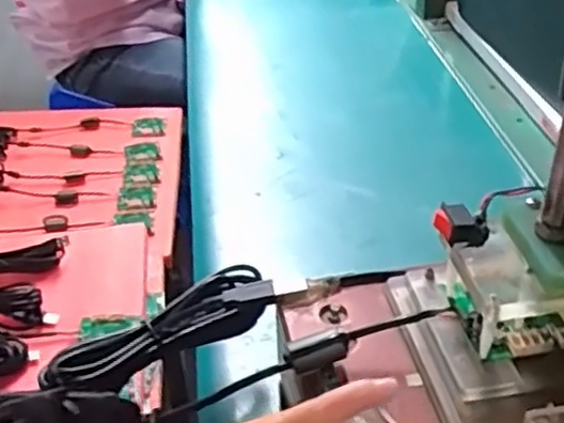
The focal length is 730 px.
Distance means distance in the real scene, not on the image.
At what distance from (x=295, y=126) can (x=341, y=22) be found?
0.998ft

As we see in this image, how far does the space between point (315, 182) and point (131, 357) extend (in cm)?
30.8

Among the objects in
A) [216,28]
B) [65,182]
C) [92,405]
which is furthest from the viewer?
[65,182]

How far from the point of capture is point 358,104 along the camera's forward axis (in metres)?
0.82

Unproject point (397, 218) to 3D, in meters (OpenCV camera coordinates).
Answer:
(0.102, 0.006, 0.642)

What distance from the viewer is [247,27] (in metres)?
0.94

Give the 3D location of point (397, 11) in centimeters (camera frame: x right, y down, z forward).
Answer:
(16.7, -28.9, 104.6)

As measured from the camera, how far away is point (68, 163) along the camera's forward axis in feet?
3.92

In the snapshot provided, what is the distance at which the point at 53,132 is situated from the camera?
4.119 ft

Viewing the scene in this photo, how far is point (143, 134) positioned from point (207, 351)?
842 millimetres

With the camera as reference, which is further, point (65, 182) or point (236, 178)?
point (65, 182)

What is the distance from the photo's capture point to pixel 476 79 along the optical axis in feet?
2.82

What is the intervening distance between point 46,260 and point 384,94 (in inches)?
16.55

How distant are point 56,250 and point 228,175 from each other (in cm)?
24.4

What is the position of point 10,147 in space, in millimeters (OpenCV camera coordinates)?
(-448, -105, 1209)

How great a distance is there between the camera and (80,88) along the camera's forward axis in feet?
4.81

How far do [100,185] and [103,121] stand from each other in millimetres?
214

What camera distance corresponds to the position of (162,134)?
4.214 feet

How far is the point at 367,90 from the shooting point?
841 millimetres

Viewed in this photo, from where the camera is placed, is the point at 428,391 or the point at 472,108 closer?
the point at 428,391

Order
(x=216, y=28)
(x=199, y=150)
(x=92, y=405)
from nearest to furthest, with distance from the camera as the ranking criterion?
(x=92, y=405), (x=199, y=150), (x=216, y=28)

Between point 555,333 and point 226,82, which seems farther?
point 226,82

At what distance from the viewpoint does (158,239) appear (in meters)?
1.03
